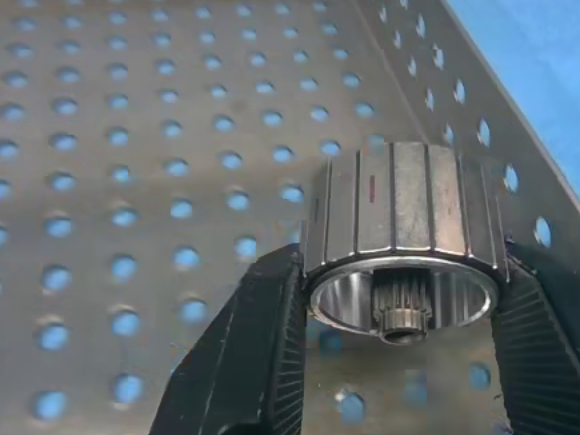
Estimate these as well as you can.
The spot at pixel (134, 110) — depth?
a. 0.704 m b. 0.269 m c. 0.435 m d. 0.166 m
d. 0.166 m
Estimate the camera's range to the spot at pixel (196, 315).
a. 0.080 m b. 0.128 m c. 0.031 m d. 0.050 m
b. 0.128 m
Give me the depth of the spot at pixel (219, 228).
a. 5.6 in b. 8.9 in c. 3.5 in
a. 5.6 in
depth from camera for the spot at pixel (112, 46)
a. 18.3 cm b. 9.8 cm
a. 18.3 cm
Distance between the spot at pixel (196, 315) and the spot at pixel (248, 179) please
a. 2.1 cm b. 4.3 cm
b. 4.3 cm
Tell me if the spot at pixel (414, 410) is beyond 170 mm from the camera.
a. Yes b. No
b. No
